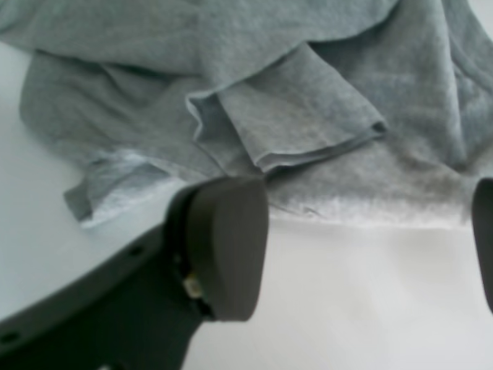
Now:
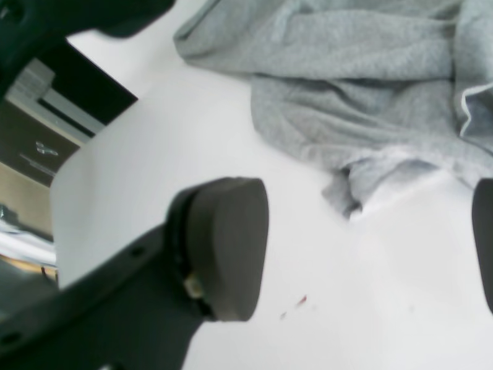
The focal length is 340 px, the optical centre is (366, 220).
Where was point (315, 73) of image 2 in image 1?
[84, 55]
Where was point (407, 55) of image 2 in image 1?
[164, 47]
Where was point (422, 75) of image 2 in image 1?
[178, 69]
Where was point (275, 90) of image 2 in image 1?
[49, 70]
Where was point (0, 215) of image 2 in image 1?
out of view
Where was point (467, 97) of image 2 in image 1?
[195, 101]
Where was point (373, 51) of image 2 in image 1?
[139, 38]
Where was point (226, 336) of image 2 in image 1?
out of view
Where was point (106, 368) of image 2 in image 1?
on the gripper
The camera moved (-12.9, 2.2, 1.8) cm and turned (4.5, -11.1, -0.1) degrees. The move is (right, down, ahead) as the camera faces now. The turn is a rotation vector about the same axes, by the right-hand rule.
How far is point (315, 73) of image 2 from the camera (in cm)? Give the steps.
Match in image 1: (84, 55)
Lens distortion: small
Without the rotation = (84, 55) rotated by (-4.5, 11.1, 0.1) degrees = (188, 104)
Disparity in x = 188 − 315 = -127 px
Pixels from centre = 188 − 366 = -178 px
Depth = (focal length × move right − pixels from centre × move ahead) / disparity = (340 × (-12.9) − (-178) × 1.8) / (-127) = (-4386 − (-320.4)) / (-127) = -4065.6 / (-127) = 32.0 cm
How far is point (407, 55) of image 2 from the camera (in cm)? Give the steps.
Match in image 1: (164, 47)
Lens distortion: small
Without the rotation = (164, 47) rotated by (-4.5, 11.1, 0.1) degrees = (250, 92)
Disparity in x = 250 − 407 = -157 px
Pixels from centre = 250 − 366 = -116 px
Depth = (focal length × move right − pixels from centre × move ahead) / disparity = (340 × (-12.9) − (-116) × 1.8) / (-157) = (-4386 − (-208.8)) / (-157) = -4177.2 / (-157) = 26.6 cm
